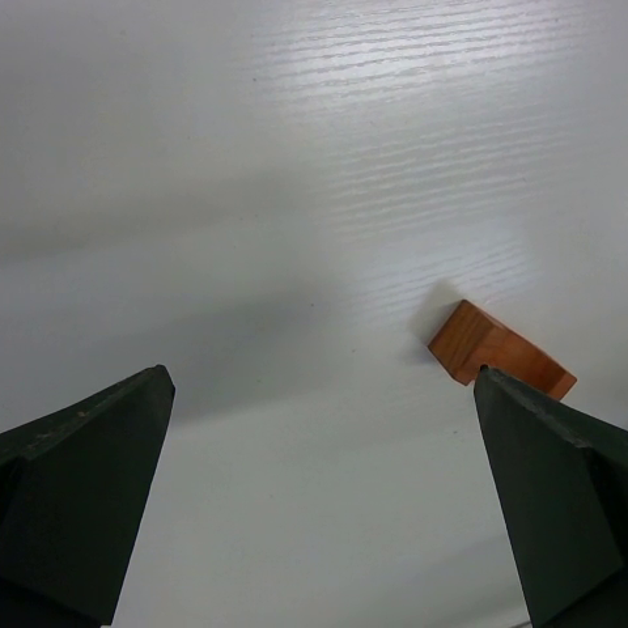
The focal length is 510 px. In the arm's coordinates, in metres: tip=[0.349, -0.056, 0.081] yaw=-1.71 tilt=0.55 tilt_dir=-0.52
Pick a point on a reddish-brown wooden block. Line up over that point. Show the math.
Reddish-brown wooden block: pixel (471, 340)
Spot straight below the gripper: (288, 297)
Gap right in the picture ≈ 0.075 m
Gap up in the picture ≈ -0.020 m
Picture right, in the arm's axes = (cos(yaw), sin(yaw)) = (cos(-1.71), sin(-1.71)) = (-0.139, -0.990)
Picture up, in the arm's axes = (-sin(yaw), cos(yaw)) = (0.990, -0.139)
Move = gap right * picture right + gap up * picture up = 0.075 * (-0.139, -0.990) + (-0.020) * (0.990, -0.139) = (-0.030, -0.071) m
Goal = tip + move = (0.349, -0.056) + (-0.030, -0.071) = (0.319, -0.127) m
Distance to move = sqrt((-0.030)^2 + (-0.071)^2) = 0.077 m
Lined up to begin with (within 0.02 m)? 0.077 >= 0.02, so no
